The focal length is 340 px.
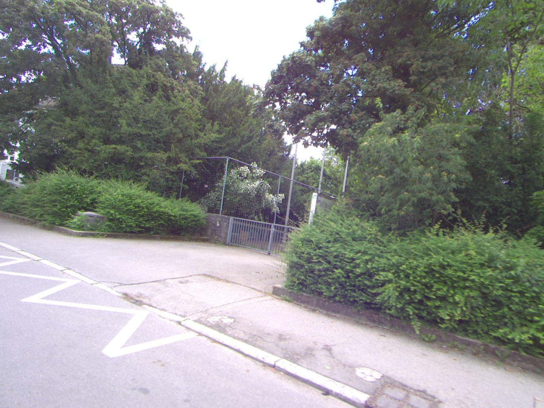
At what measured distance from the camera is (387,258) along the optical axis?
4935 millimetres

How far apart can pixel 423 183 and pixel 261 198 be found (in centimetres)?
1173

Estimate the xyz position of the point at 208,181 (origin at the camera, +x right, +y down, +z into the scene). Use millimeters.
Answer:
(-3777, -1288, 20576)

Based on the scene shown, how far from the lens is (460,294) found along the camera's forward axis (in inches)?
165

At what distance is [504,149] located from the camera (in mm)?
6205

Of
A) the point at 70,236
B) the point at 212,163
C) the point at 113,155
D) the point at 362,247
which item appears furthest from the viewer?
the point at 212,163

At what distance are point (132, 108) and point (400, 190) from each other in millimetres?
11423

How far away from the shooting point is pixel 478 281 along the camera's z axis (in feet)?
13.5

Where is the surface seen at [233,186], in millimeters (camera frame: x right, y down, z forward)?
(-1742, -742, 15501)

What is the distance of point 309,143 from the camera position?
6.97 m

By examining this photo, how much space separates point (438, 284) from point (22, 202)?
13201mm

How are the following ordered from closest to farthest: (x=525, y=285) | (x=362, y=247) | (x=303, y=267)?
(x=525, y=285), (x=362, y=247), (x=303, y=267)

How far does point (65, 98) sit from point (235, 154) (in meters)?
8.33

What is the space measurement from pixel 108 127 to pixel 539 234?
13937 mm

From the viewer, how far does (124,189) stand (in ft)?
38.8

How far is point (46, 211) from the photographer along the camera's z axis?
10916mm

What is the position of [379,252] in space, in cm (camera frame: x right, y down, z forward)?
(167, 73, 507)

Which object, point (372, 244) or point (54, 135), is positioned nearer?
point (372, 244)

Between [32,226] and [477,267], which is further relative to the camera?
[32,226]

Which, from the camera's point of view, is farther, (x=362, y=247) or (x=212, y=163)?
(x=212, y=163)

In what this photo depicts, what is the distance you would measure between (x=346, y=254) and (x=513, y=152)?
4.19 meters

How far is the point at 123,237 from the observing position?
437 inches

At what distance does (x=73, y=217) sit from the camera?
34.9ft
